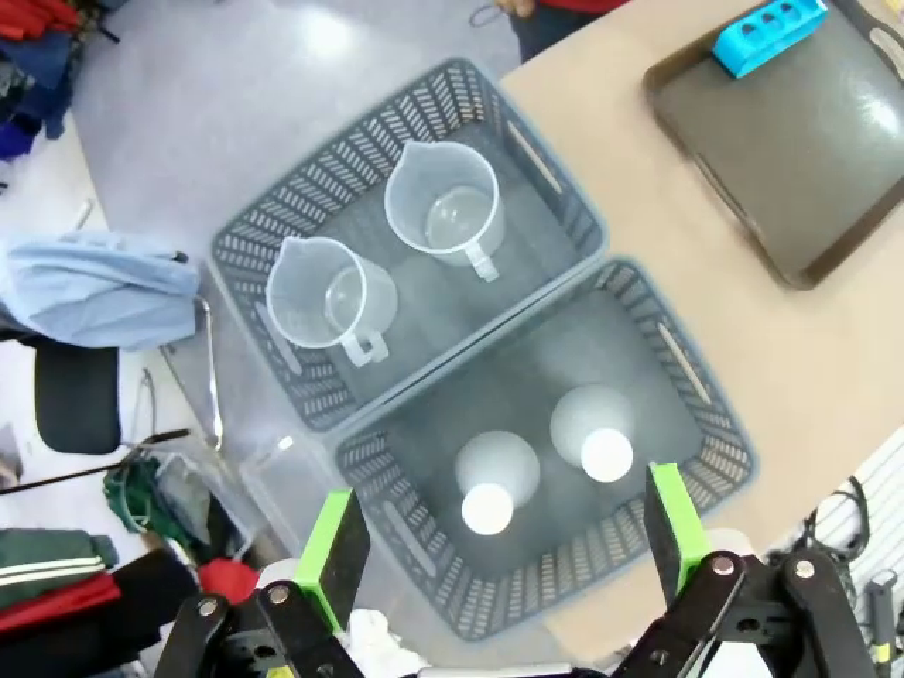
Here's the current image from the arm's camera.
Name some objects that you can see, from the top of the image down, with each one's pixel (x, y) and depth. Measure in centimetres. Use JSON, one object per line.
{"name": "blue plastic holder", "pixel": [759, 37], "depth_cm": 41.5}
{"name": "dark metal baking tray", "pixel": [805, 149], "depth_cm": 45.5}
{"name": "clear plastic measuring cup", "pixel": [442, 201], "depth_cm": 51.9}
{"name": "gray plastic basket", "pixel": [554, 236], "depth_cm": 50.6}
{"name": "light blue cloth", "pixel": [78, 288], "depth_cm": 101.4}
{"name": "clear plastic measuring cup", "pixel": [321, 294], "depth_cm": 53.9}
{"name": "gray plastic basket", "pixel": [615, 328], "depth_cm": 49.7}
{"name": "black chair", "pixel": [75, 389], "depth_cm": 121.1}
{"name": "white plastic bottle", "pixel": [592, 427], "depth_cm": 42.3}
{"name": "white plastic bottle", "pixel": [497, 472], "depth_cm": 43.0}
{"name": "clear plastic container", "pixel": [291, 476], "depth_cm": 149.3}

